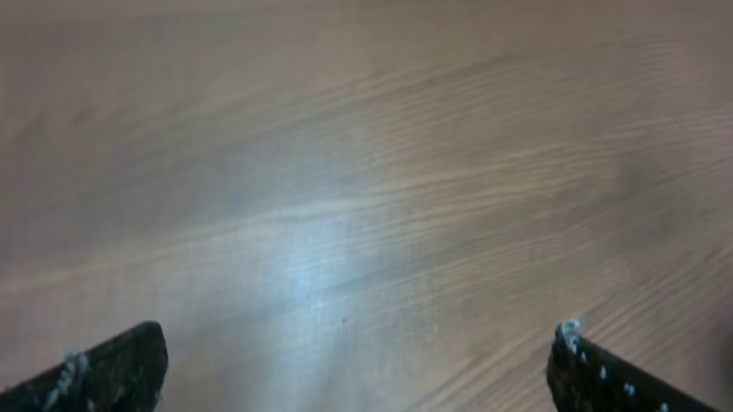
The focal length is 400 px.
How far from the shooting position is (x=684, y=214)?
447 millimetres

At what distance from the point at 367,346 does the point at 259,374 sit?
83mm

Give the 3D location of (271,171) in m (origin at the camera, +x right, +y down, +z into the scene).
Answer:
(-0.081, -0.029, 0.337)

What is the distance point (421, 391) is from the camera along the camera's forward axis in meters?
0.31

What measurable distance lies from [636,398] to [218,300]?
0.908 ft

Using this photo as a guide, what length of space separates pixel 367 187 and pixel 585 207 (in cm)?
23.6

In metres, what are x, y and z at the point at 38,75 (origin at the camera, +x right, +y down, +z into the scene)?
(-0.265, -0.105, 0.313)

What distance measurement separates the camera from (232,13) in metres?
0.38

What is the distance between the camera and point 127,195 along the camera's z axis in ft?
0.98

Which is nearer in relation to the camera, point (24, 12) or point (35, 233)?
point (35, 233)

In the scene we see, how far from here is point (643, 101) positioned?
1.625 feet

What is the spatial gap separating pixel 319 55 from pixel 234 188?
16.3 centimetres

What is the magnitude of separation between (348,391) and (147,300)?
161 mm

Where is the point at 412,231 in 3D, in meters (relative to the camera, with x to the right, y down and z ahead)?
(0.041, 0.023, 0.353)

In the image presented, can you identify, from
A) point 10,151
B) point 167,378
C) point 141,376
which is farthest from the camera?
point 10,151

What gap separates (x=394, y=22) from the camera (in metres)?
0.43

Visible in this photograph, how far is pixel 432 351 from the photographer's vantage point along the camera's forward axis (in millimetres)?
321

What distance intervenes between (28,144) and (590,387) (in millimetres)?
379

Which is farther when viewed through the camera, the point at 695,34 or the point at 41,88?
the point at 695,34

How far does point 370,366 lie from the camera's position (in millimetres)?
305

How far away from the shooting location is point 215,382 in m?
0.27

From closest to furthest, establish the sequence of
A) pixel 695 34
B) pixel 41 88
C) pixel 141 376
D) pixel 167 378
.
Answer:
1. pixel 141 376
2. pixel 167 378
3. pixel 41 88
4. pixel 695 34

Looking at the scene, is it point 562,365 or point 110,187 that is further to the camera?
point 110,187
